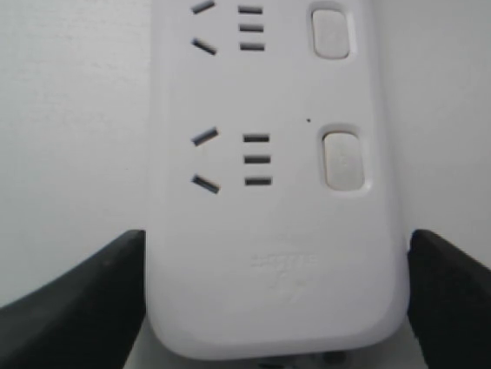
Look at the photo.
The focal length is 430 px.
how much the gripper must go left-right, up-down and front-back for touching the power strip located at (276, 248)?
0.2 cm left, 1.1 cm up, 0.2 cm back
